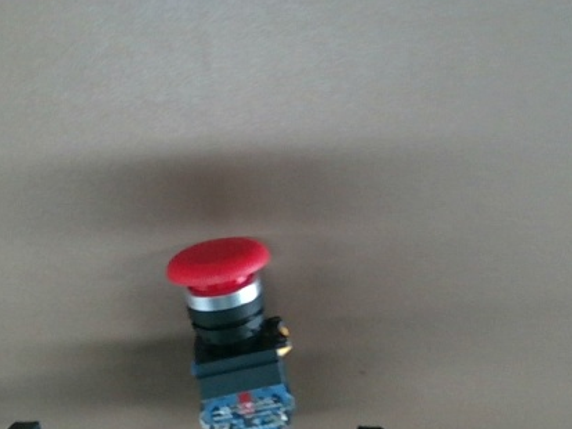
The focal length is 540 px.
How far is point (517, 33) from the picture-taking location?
0.697 feet

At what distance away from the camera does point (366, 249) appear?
0.732ft

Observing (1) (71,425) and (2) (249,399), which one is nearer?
(2) (249,399)

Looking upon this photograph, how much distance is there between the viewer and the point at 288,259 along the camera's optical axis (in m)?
0.22

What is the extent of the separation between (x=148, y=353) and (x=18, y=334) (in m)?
0.06

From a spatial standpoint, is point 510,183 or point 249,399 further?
point 510,183

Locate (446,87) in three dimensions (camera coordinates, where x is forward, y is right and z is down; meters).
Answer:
(0.214, 0.061, -0.048)

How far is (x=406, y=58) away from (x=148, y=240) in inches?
4.81

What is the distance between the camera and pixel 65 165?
20.4cm

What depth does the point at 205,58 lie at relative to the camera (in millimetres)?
203

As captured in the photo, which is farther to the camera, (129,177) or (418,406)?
(418,406)

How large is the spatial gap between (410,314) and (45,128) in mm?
167

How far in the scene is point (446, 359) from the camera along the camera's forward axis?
0.775 feet

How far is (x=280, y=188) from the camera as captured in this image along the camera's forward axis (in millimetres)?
215

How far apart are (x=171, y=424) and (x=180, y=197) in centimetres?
10.2

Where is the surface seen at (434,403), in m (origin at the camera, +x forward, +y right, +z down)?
(0.240, 0.066, 0.084)

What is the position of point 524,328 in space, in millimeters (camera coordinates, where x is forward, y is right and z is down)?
(237, 102, 49)

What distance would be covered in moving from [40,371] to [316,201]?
0.454 ft

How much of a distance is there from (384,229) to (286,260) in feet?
0.14

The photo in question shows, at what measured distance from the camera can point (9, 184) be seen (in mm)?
203

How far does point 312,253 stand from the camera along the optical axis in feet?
0.73
